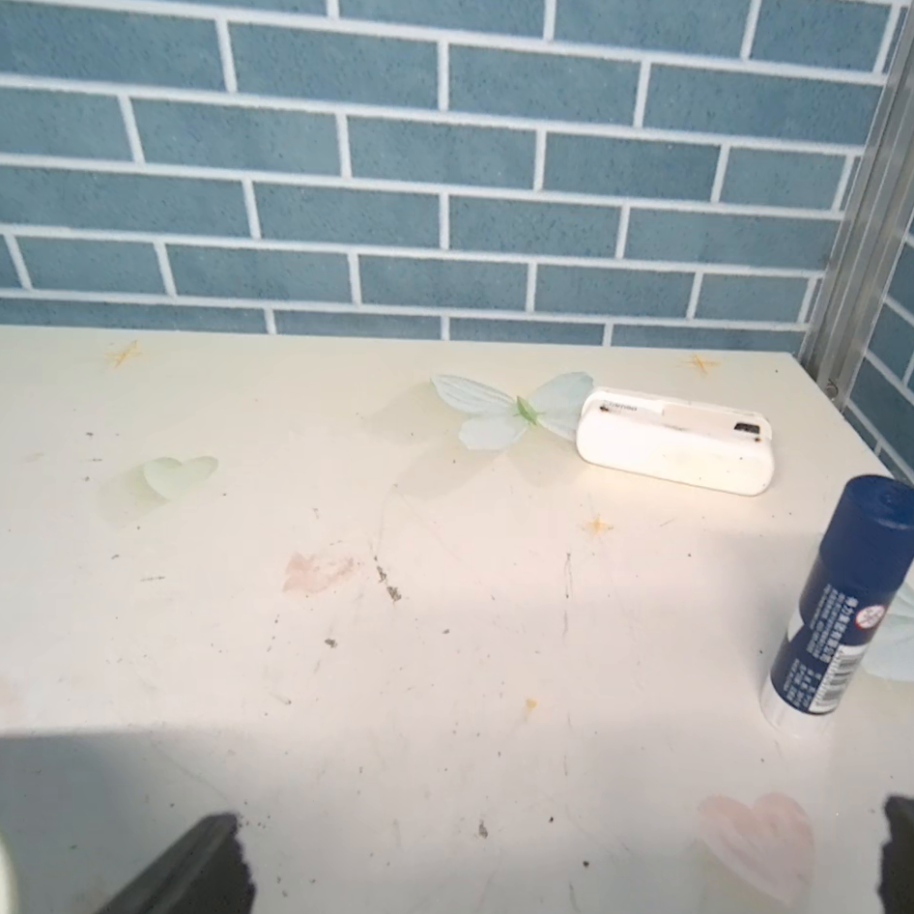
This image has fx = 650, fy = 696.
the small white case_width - 1.7 in.
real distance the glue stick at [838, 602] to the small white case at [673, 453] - 5.7 in.
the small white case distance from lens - 13.4 in.
